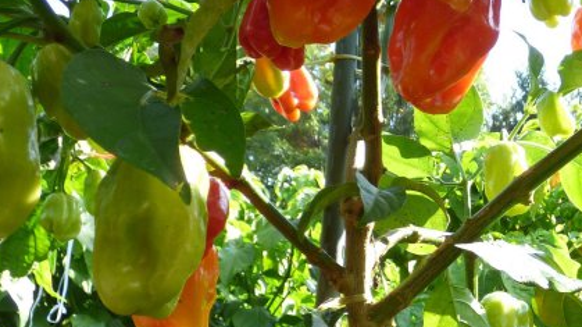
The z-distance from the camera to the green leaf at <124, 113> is four hundred twenty-nine millimetres.
